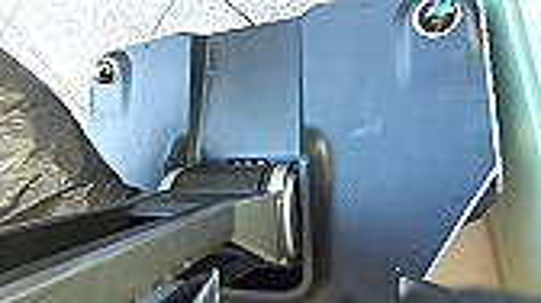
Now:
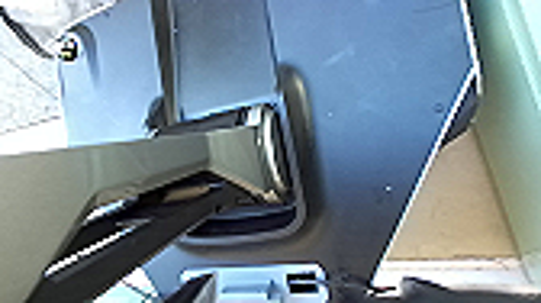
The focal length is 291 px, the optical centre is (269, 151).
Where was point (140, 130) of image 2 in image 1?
[161, 165]
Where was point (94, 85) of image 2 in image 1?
[123, 111]
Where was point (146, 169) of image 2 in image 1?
[181, 256]
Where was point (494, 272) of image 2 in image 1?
out of view
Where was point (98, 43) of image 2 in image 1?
[134, 72]
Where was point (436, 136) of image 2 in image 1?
[452, 227]
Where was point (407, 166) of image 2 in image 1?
[420, 249]
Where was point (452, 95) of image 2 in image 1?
[472, 191]
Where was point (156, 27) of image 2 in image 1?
[192, 67]
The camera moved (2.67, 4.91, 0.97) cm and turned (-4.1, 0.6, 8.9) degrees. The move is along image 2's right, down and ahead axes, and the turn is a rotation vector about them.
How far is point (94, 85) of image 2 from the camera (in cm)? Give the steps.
Same point in image 1: (123, 111)
Lens distortion: small
Without the rotation = (123, 111) rotated by (4.1, -0.6, -8.9) degrees = (112, 113)
Parallax in y = 113 − 85 = 28 px
Pixels from centre = 113 − 151 = -38 px
Depth = (focal length × move down − pixels from centre × move ahead) / parallax = (291 × 4.91 − (-38) × 0.97) / 28 = (1428.81 − (-36.86)) / 28 = 1465.67 / 28 = 52.3 cm
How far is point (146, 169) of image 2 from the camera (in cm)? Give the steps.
Same point in image 1: (181, 256)
Lens distortion: small
Without the rotation = (181, 256) rotated by (4.1, -0.6, -8.9) degrees = (195, 246)
Parallax in y = 246 − 169 = 77 px
Pixels from centre = 246 − 151 = 95 px
Depth = (focal length × move down − pixels from centre × move ahead) / parallax = (291 × 4.91 − 95 × 0.97) / 77 = (1428.81 − 92.15) / 77 = 1336.66 / 77 = 17.4 cm
